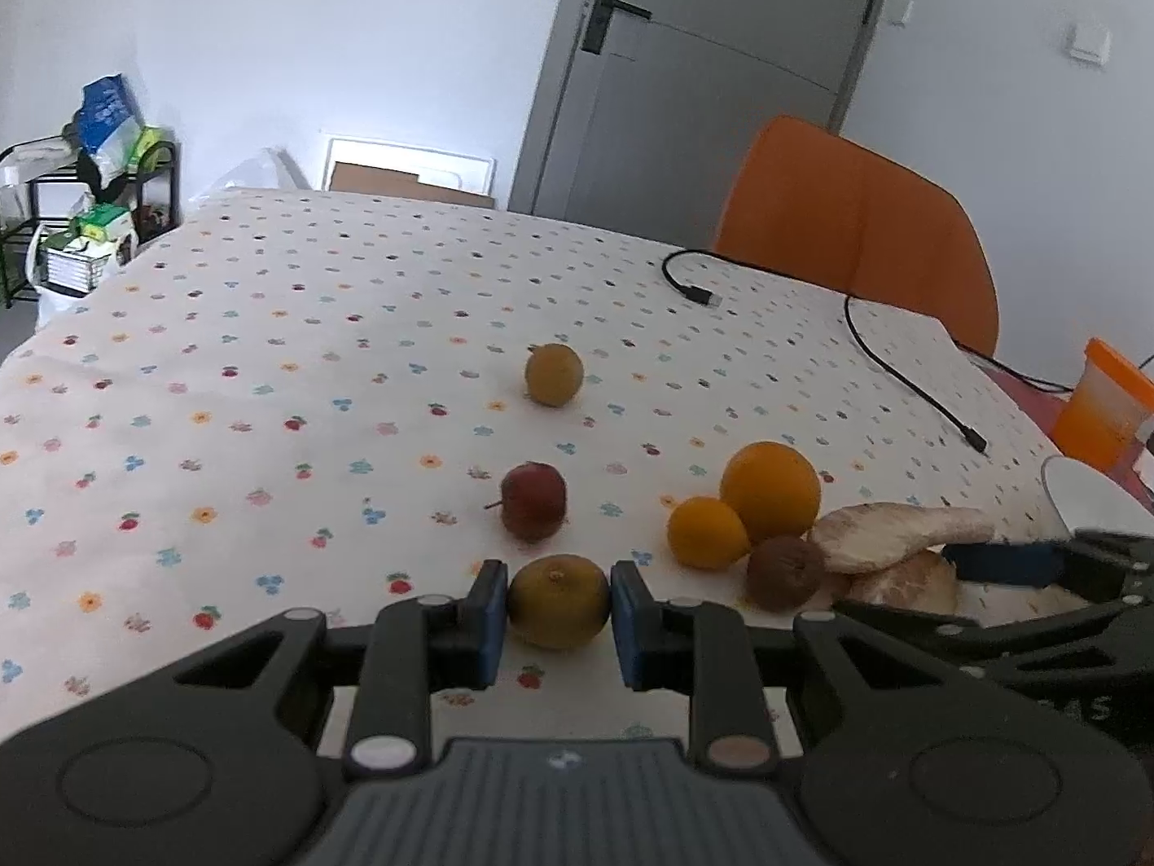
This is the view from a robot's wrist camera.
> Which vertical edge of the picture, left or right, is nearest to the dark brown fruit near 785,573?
right
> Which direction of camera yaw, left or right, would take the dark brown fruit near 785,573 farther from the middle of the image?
left
